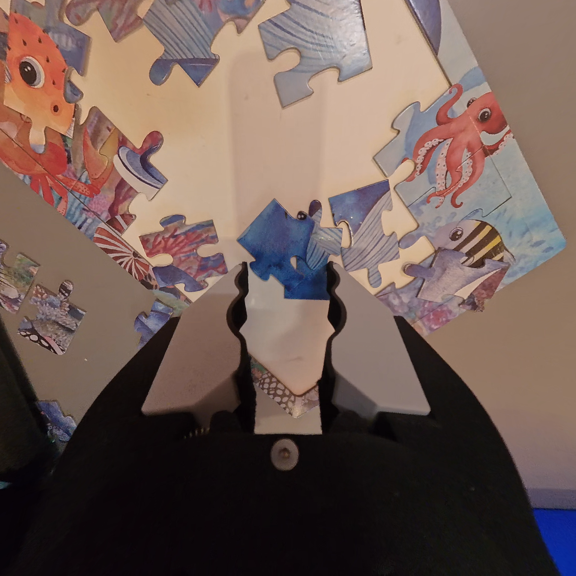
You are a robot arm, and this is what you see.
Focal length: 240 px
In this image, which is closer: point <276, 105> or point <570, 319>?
Point <276, 105>.
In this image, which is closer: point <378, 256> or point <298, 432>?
Point <378, 256>.
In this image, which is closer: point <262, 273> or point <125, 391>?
Point <125, 391>.
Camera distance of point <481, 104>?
12.3 cm.
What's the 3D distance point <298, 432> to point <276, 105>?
23.1 cm.
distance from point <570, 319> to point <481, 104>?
15.2 cm.
